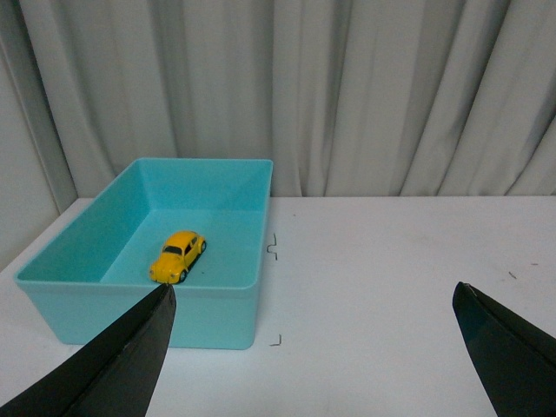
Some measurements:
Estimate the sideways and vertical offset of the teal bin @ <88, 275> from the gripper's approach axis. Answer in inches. 10.0 in to the left / 8.8 in down
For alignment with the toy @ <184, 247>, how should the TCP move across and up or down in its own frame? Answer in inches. 5.2 in to the left / 7.9 in down
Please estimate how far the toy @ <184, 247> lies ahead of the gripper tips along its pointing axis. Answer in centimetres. About 30.2 cm
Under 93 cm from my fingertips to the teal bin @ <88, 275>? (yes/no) Yes
